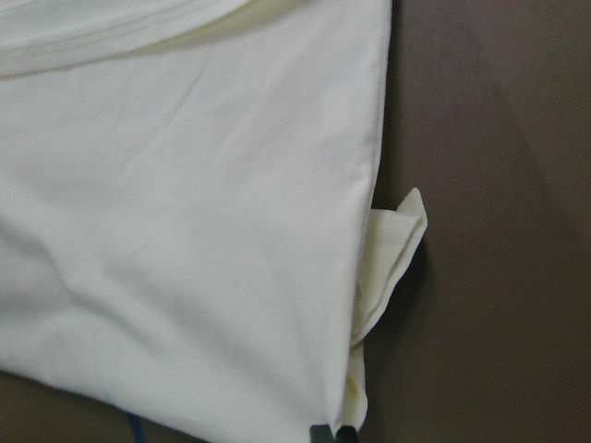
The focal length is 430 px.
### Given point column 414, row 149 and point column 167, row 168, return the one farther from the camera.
Out of point column 414, row 149 and point column 167, row 168, the one further from the camera is point column 167, row 168.

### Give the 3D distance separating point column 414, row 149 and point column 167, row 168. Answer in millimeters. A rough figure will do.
Going straight from point column 414, row 149 to point column 167, row 168 covers 151 mm.

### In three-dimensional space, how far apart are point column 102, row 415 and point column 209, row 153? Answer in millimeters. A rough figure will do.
The real-world distance between point column 102, row 415 and point column 209, row 153 is approximately 187 mm.

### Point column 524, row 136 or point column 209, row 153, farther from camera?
Of point column 524, row 136 and point column 209, row 153, the more distant from the viewpoint is point column 209, row 153.

